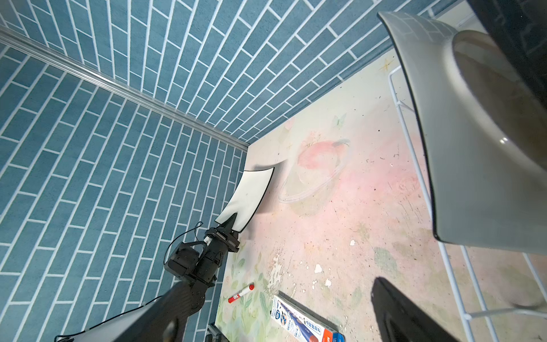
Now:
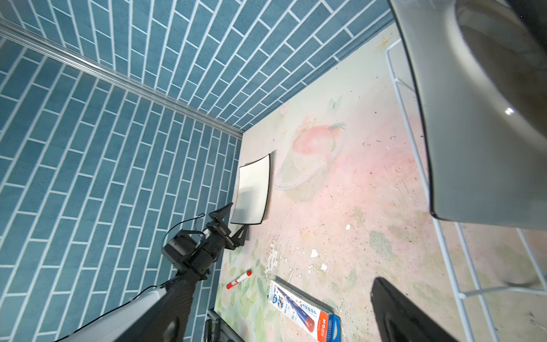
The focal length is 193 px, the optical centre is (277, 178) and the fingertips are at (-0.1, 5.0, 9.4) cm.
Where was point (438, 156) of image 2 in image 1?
[439, 175]
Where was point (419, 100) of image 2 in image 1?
[419, 121]
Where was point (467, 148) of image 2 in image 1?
[465, 174]
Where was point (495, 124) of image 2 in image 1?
[490, 149]
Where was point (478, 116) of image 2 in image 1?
[474, 143]
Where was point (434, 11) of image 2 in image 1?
[432, 44]
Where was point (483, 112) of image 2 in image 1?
[479, 139]
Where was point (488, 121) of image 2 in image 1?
[483, 146]
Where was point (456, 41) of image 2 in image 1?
[452, 73]
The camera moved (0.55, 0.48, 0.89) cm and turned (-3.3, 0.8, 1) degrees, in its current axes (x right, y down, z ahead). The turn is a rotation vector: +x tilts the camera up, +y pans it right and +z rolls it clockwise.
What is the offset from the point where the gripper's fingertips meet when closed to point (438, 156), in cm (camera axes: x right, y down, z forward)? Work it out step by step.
Same point in image 1: (439, 175)
Lens distortion: small, but non-square pixels can throw off triangulation
Depth: about 10.6 cm
Right of the camera = (x - centre x) * depth / focal length = (438 - 277) * 10.6 / 193 = 8.8 cm
Down from the camera = (y - centre y) * depth / focal length = (156 - 178) * 10.6 / 193 = -1.2 cm
Offset = (right, down, depth) - fingertips = (8.8, -1.2, 10.6) - (-0.1, 5.0, 9.4) = (8.9, -6.2, 1.2) cm
Is that point where the fingertips would close? no
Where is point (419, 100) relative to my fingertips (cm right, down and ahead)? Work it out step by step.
Same point in image 1: (419, 121)
Lens distortion: small, but non-square pixels can throw off triangulation
Depth: about 11.7 cm
Right of the camera: about 8.6 cm
Down from the camera: about -4.5 cm
Offset = (right, down, depth) - fingertips = (8.6, -4.5, 11.7) - (-0.1, 5.0, 9.4) = (8.7, -9.5, 2.3) cm
Is that point where the fingertips would close? no
